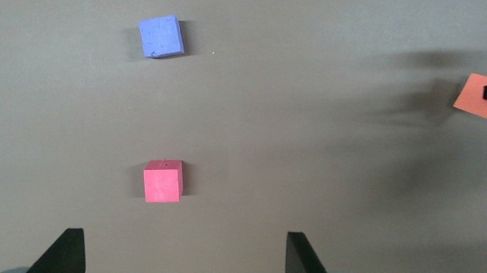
Question: Between the orange block near (471,95) and the red block near (162,180), what's the distance?
(a) 37.0 cm (b) 53.7 cm
Answer: b

Question: In the real world, how wide is the red block near (162,180)?
(a) 19.3 cm (b) 32.2 cm (c) 11.6 cm (d) 6.9 cm
Answer: d

Question: Depth to the red block near (162,180), please.
(a) 59.4 cm (b) 35.3 cm
Answer: a

Question: To pick up the purple block near (161,38), how wide is it across?
(a) 6.8 cm (b) 4.2 cm
Answer: a

